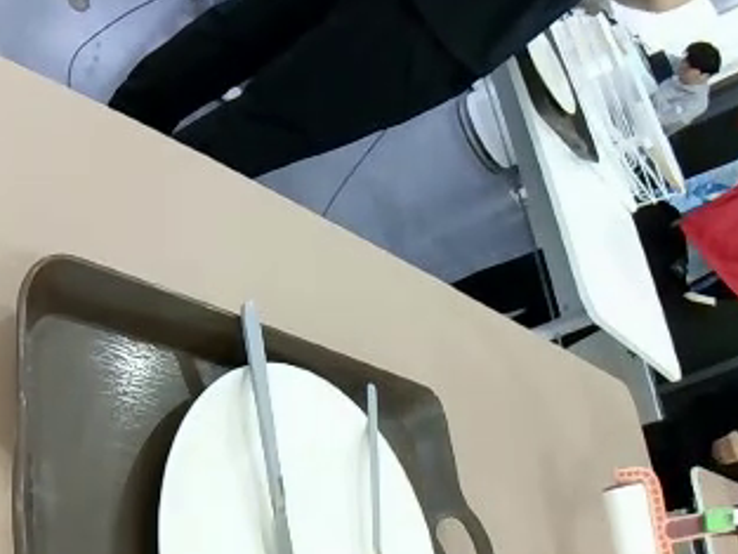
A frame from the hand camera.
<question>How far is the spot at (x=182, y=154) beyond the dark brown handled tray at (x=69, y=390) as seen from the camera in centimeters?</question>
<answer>The spot at (x=182, y=154) is 15.9 cm farther back.</answer>
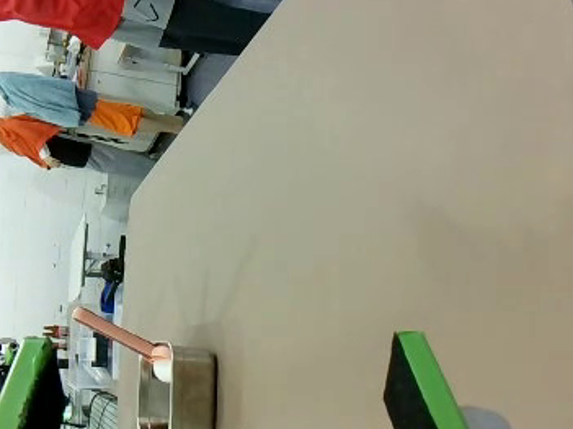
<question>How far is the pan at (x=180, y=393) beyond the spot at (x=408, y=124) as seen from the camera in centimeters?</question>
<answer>The pan at (x=180, y=393) is 24.4 cm farther back.</answer>
